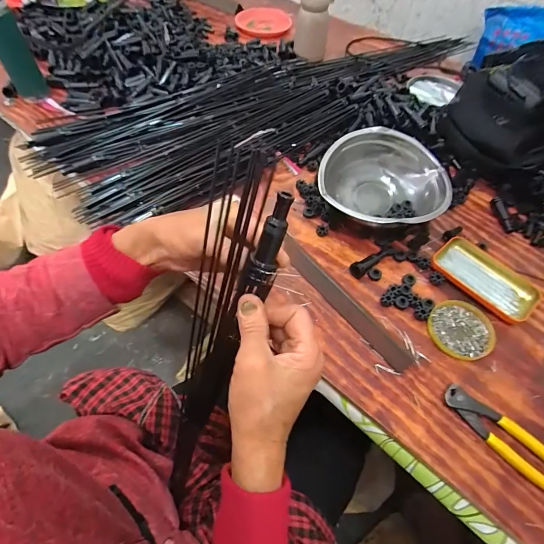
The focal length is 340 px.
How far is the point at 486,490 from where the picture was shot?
14.69 inches

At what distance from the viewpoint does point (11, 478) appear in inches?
8.08

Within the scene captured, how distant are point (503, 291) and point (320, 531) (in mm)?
437

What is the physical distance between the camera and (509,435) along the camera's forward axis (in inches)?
15.74

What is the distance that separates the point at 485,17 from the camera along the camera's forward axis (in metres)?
1.457

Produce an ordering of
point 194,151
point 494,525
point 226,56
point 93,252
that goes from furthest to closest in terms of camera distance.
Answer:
point 226,56 > point 194,151 > point 494,525 > point 93,252

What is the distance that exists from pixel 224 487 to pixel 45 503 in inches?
4.79

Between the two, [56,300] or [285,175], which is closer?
[56,300]

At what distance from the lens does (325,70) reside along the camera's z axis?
2.843 feet

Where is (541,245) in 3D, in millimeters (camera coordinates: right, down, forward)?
(450, -44, 573)

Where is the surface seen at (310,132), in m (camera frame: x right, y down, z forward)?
(0.075, -0.274, 0.671)

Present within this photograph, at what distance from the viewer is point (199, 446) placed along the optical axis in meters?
0.548

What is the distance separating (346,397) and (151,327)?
1.040m

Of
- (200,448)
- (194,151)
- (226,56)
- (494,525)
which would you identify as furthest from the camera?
(226,56)

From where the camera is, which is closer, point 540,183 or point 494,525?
point 494,525

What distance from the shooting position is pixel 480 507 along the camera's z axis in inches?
14.53

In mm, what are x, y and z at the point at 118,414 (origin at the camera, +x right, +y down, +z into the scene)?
(-227, 210, 506)

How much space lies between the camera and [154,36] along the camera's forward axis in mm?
833

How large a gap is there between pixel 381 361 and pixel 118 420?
1.262ft

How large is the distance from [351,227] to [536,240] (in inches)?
12.21

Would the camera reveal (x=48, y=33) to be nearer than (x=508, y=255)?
No

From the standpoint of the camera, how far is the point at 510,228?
58.5cm

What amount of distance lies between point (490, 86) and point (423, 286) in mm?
417
